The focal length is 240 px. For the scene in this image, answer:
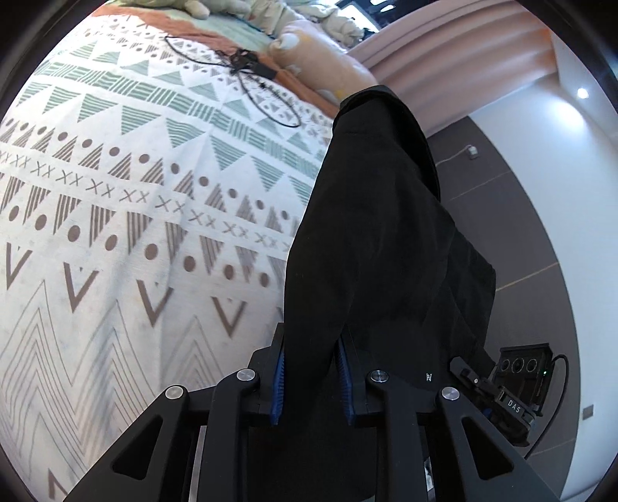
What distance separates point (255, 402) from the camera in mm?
65

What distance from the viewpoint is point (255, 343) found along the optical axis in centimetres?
23.3

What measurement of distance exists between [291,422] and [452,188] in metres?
1.861

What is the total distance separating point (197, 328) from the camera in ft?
0.642

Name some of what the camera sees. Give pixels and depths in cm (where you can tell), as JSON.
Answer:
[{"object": "black cable", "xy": [251, 77]}, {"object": "large black garment", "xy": [370, 231]}, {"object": "patterned bed cover", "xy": [116, 231], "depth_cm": 16.7}]

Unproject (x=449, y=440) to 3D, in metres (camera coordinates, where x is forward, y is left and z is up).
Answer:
(0.043, -0.038, -0.047)

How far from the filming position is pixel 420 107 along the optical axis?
1.351 m

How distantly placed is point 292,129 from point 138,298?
0.489 m

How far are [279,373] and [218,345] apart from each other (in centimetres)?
14.8

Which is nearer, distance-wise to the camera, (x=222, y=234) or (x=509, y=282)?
(x=222, y=234)

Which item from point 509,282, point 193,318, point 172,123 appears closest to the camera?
point 193,318

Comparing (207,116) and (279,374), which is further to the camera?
(207,116)

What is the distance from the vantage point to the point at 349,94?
0.803 m

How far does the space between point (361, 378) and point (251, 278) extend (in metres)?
0.205

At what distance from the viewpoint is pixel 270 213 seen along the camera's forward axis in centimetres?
32.8

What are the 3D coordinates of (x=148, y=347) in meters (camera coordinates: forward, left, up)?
(0.157, 0.133, -0.066)

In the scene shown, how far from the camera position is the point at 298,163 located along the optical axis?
0.440 m

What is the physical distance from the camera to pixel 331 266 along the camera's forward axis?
10.9cm
